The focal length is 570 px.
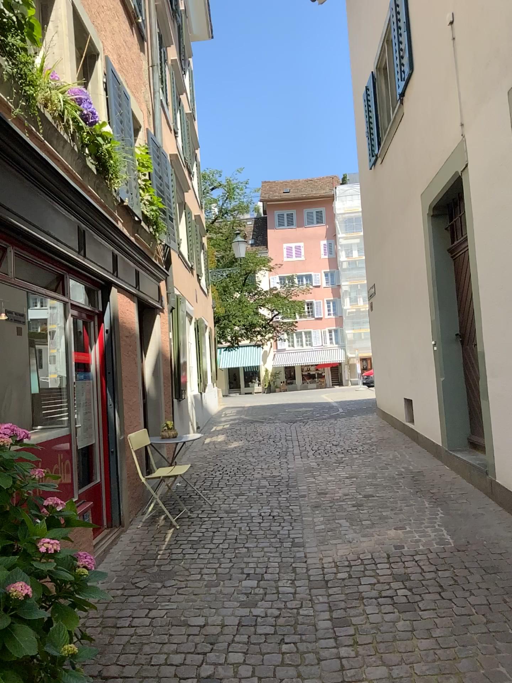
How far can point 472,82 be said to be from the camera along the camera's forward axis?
4.65 meters

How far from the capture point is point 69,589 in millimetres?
2088

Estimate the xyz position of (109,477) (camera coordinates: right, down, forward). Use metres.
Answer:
(-1.25, 1.17, 4.83)

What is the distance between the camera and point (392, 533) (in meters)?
4.33

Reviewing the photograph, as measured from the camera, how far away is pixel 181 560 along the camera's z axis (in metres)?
4.05

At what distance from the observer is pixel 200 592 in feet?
11.6

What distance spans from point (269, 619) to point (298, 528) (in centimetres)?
150

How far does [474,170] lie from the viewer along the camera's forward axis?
4.79m

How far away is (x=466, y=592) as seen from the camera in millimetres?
3268

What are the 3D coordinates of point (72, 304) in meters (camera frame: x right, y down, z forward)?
(-1.37, -0.26, 4.21)

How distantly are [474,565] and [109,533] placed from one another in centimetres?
275

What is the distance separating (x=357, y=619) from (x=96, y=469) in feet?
8.28

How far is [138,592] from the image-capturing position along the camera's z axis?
355cm

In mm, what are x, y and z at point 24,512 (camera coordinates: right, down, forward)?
(-822, 609, 2008)

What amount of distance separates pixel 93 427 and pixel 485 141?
3901mm

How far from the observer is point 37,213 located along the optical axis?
3439 mm

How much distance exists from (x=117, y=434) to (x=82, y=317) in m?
1.17
